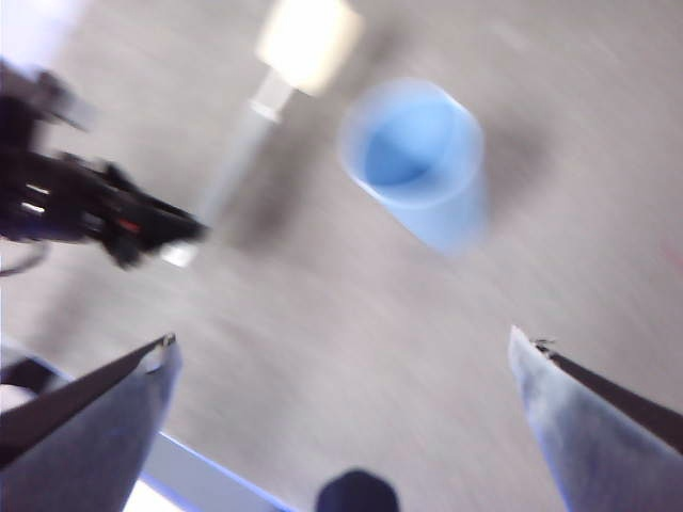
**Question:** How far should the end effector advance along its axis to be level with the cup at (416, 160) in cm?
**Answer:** about 26.9 cm

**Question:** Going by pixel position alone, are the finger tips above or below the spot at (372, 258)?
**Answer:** below

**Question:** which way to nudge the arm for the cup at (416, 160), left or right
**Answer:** right

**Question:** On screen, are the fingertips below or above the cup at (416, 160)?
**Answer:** below

